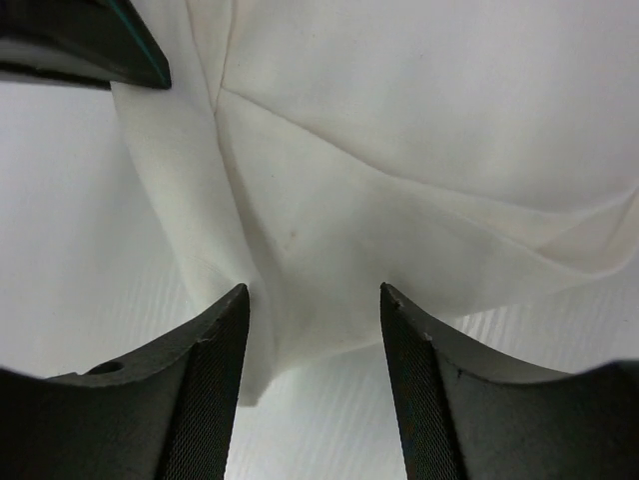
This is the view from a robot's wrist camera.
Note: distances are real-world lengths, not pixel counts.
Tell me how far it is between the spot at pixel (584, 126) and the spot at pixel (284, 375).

15.9 centimeters

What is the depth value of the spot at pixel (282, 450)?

17.8 centimeters

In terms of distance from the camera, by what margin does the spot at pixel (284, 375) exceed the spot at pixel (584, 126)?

3.0 centimeters

